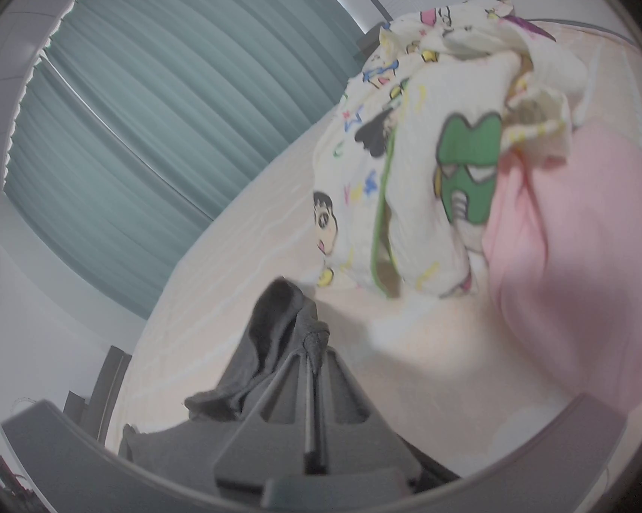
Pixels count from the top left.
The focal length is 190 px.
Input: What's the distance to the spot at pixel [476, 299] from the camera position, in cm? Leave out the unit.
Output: 7.5
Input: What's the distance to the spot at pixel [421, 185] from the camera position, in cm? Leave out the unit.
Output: 6.5
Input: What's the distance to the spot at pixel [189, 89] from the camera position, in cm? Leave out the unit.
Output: 79.4
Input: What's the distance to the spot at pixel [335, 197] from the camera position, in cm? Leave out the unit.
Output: 11.8
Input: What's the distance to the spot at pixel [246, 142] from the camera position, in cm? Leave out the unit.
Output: 110.3
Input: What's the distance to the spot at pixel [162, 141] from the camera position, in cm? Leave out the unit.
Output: 92.1
